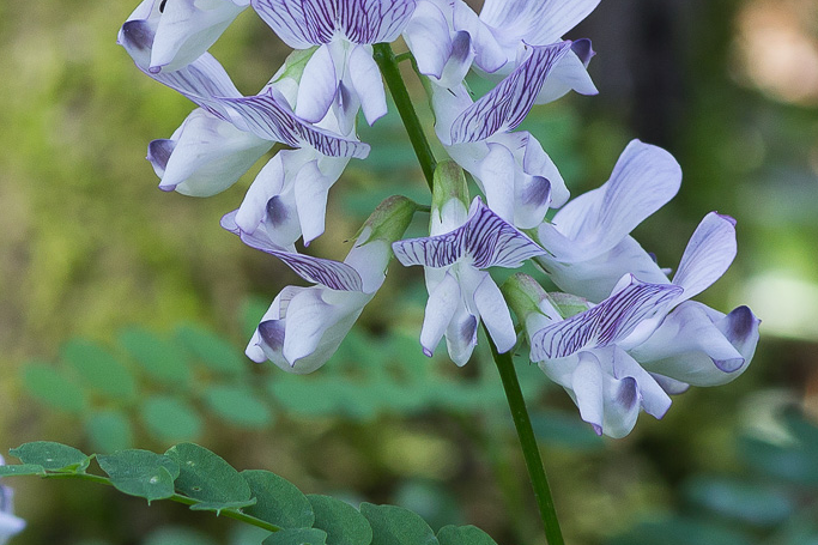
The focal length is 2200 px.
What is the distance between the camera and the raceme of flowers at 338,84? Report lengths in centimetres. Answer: Roughly 18.2 cm
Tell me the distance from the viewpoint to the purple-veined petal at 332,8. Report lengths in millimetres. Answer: Roughly 181 mm
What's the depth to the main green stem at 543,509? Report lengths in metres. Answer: Roughly 0.181 m
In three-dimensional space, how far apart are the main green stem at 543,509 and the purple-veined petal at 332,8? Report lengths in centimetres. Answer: Roughly 4.5 cm
